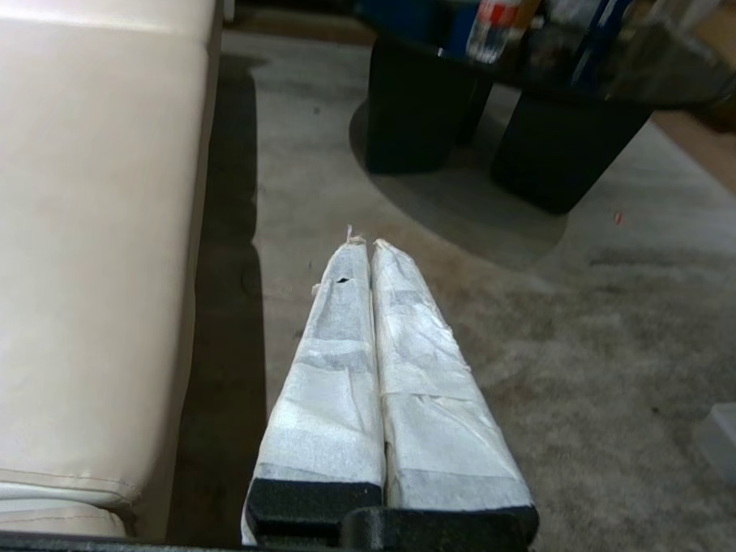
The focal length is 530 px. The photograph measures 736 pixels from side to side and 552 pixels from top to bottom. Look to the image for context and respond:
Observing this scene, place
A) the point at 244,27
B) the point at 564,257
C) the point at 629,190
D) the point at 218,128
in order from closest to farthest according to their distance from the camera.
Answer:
1. the point at 564,257
2. the point at 218,128
3. the point at 629,190
4. the point at 244,27

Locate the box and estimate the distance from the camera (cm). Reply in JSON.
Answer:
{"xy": [723, 439], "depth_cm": 93.2}

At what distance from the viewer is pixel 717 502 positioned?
0.907m

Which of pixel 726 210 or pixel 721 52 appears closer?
pixel 726 210

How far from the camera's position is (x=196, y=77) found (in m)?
0.707

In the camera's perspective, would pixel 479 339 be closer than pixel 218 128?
Yes

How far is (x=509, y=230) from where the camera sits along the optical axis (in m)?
1.375

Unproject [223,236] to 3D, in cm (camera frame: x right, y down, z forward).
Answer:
(-31.7, -8.6, 112.5)

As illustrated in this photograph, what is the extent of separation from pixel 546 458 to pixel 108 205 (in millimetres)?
782

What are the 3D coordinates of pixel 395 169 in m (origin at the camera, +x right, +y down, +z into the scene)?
(0.072, -0.287, 1.443)

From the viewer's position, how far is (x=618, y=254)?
139.7cm

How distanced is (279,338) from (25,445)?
2.162 feet

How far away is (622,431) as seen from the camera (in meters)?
0.973

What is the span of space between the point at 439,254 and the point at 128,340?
0.934 meters

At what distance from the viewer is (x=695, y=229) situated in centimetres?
157.3

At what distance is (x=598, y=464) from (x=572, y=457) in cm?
4.5

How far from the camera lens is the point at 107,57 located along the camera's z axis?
0.686 meters

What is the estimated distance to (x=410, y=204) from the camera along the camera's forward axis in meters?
1.364
